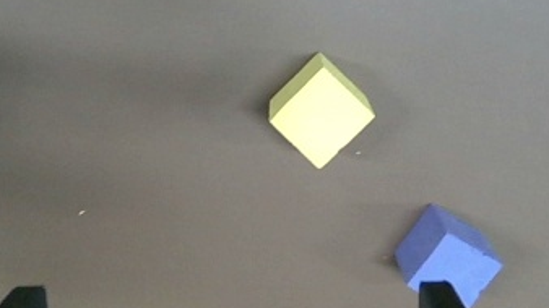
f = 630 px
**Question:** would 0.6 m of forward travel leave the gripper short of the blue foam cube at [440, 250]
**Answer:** no

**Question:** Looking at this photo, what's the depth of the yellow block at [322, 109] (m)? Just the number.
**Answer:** 0.495

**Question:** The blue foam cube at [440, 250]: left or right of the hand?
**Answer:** right

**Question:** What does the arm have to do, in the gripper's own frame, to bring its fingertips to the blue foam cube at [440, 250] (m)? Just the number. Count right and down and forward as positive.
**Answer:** (0.151, 0.138, 0.343)

